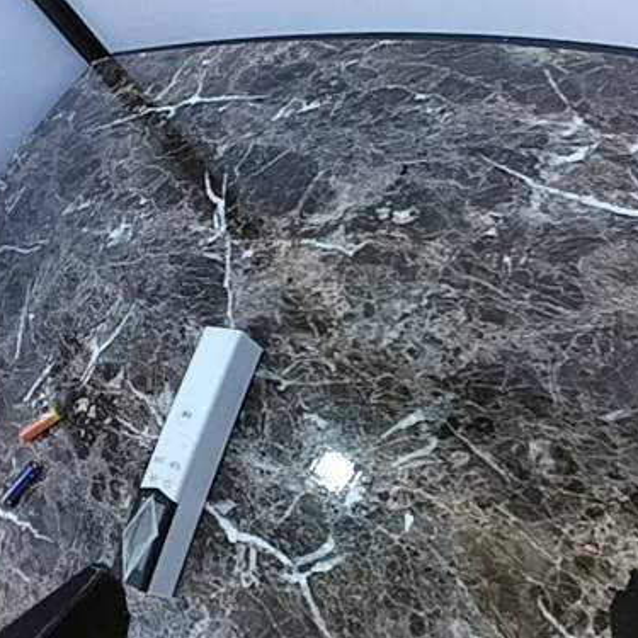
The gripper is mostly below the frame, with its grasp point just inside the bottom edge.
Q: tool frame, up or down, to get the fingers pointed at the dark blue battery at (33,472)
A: down
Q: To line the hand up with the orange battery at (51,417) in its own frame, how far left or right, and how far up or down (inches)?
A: left by 9.0in and down by 5.6in
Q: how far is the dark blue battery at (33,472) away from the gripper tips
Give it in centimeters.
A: 36.2cm
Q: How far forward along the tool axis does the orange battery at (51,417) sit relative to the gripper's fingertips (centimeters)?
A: 24.0cm
